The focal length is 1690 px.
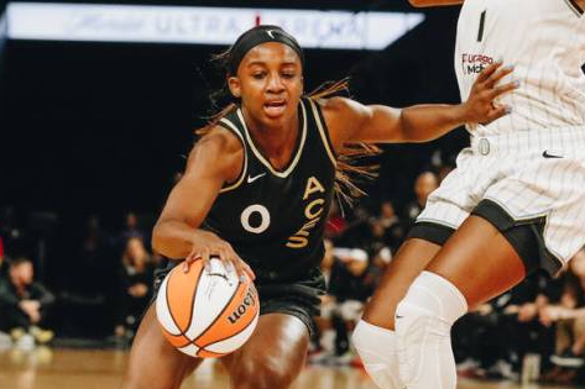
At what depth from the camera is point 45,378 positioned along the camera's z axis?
13482 millimetres

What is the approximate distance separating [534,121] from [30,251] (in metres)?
17.6

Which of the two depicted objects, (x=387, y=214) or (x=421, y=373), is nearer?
(x=421, y=373)

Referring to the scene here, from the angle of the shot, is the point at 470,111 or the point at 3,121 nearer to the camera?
the point at 470,111

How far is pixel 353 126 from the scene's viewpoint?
5430 millimetres

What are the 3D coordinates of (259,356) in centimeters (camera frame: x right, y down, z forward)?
(-10, 49, 517)

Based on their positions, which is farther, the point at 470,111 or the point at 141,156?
the point at 141,156

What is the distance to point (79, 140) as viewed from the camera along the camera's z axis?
2496 cm

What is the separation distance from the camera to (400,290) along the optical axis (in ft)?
16.9

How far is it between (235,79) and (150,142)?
63.6 feet

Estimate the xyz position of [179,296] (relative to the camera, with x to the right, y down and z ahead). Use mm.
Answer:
(-322, 295, 4881)

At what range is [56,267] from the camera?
22.1 m

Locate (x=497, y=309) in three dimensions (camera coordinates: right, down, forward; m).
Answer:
(1.98, 1.11, 16.18)

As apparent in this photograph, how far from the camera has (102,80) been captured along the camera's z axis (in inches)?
985

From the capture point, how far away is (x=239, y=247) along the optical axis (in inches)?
212

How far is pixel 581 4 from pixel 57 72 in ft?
66.6

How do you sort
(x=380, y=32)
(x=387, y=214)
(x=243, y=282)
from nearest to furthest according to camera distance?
(x=243, y=282), (x=387, y=214), (x=380, y=32)

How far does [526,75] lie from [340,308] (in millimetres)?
12070

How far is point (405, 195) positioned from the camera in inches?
773

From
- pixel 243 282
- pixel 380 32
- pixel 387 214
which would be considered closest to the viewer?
pixel 243 282

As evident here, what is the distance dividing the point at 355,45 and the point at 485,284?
1655cm

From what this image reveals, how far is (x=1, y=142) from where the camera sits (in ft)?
80.4

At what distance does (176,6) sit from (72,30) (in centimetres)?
164
